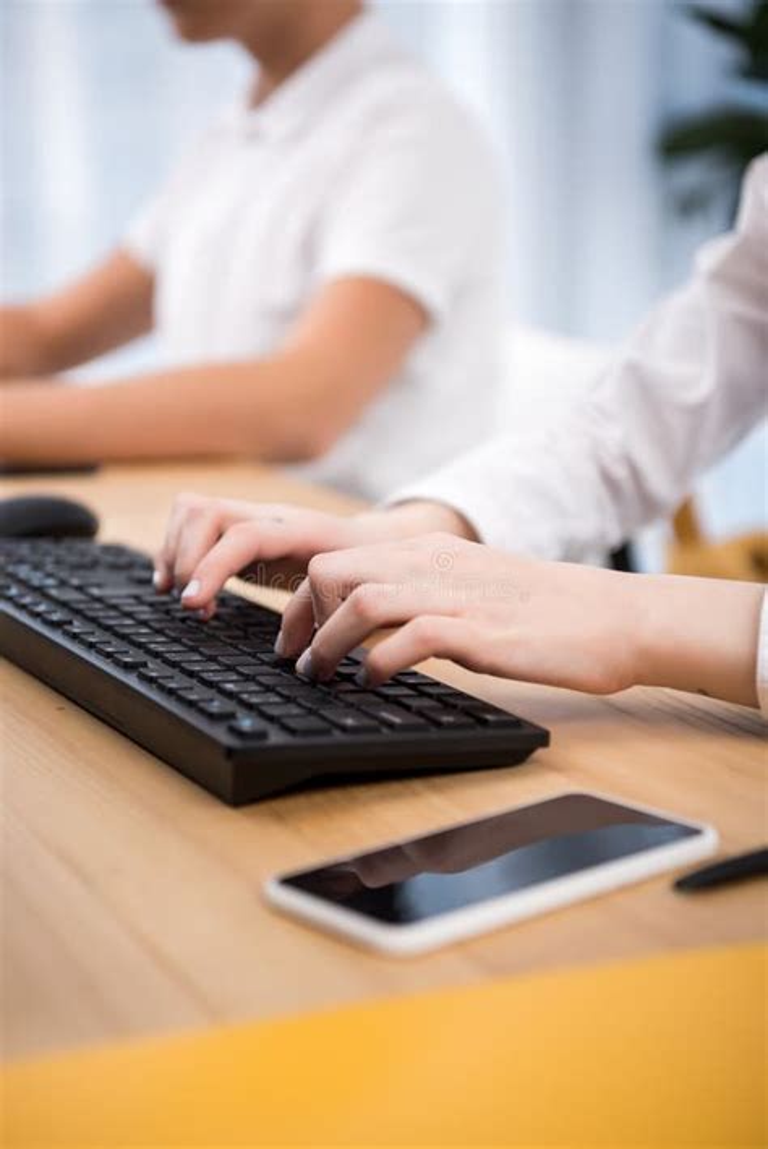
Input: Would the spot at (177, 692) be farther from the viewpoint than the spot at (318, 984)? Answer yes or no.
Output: Yes
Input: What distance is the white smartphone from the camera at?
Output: ~63.9 centimeters
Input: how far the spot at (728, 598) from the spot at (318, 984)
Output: ~22.3 centimeters
